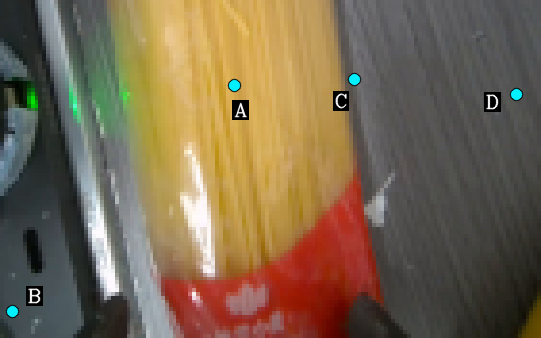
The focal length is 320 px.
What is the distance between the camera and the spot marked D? Somewhere near 4.7 in.
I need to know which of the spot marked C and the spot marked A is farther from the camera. Farther: the spot marked C
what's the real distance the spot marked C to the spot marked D Approximately 2.2 in.
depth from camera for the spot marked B The depth is 4.9 in.
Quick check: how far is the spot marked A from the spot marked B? I get 4.8 in.
